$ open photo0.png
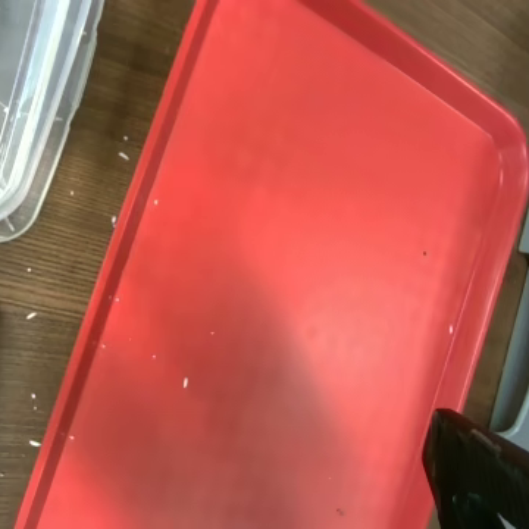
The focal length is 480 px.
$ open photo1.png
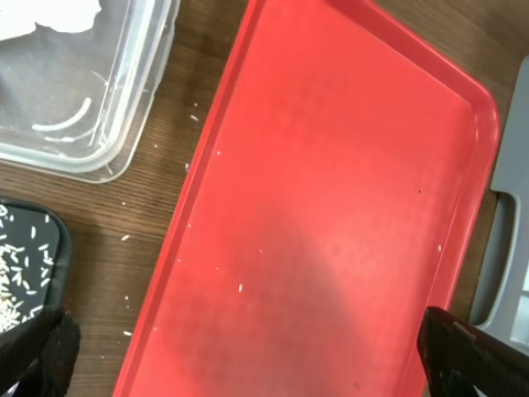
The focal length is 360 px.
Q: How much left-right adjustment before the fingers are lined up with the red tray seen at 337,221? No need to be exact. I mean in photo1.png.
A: right 8 cm
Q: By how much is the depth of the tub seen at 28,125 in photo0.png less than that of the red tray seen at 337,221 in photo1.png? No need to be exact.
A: 8 cm
